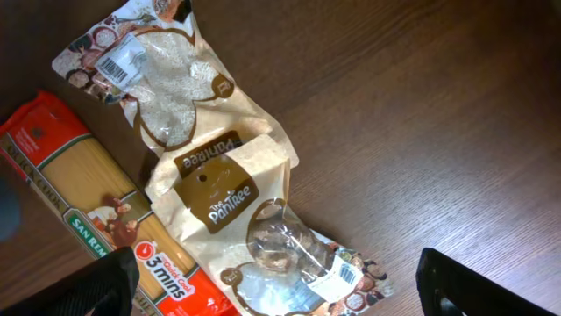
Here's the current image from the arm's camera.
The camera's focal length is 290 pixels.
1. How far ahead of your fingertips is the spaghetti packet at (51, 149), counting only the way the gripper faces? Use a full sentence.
Depth-wise, along the approach, the spaghetti packet at (51, 149) lies in front of the fingers by 18.8 cm.
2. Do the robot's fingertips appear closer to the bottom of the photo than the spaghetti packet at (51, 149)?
Yes.
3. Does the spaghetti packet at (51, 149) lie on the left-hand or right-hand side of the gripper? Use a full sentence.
The lateral correction needed for the spaghetti packet at (51, 149) is to the left.
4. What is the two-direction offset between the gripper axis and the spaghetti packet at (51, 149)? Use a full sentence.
The alignment correction needed for the spaghetti packet at (51, 149) in the gripper frame is 23.0 cm left and 3.9 cm down.
